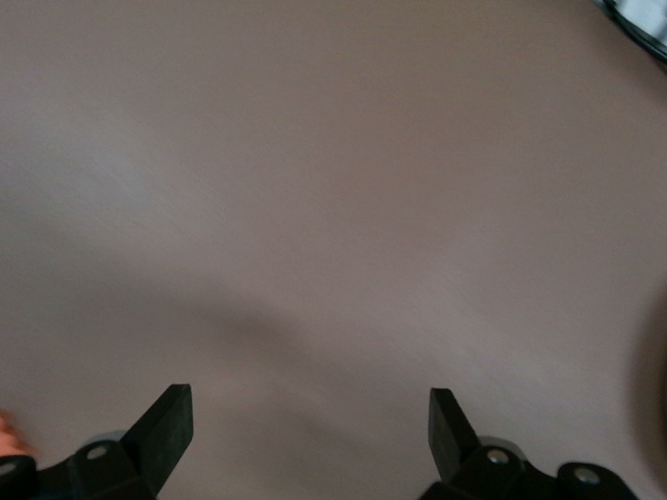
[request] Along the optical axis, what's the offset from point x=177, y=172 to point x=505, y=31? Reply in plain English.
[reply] Around 40 mm deeper.
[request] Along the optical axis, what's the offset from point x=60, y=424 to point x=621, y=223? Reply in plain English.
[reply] Around 64 mm deeper.
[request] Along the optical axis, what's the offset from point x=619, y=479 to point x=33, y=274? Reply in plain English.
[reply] Around 123 mm deeper.
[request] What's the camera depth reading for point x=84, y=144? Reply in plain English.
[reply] Somewhere near 227 mm.
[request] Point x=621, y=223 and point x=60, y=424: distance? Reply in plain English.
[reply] Around 374 mm.
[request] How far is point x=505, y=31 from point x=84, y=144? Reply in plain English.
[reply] 278 mm
